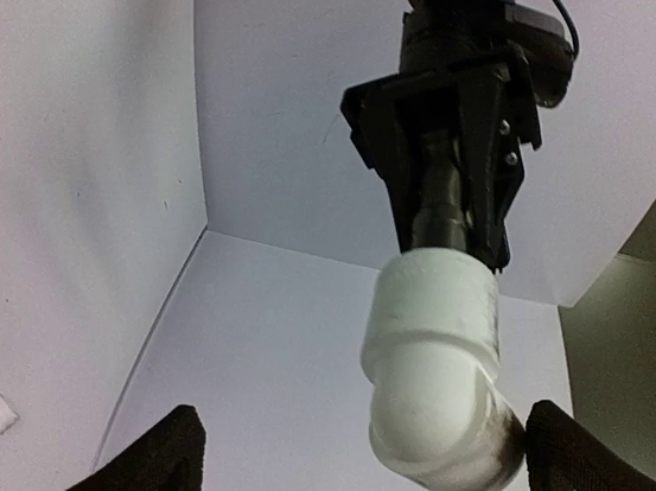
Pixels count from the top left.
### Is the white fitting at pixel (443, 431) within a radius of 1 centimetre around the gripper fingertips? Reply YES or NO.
NO

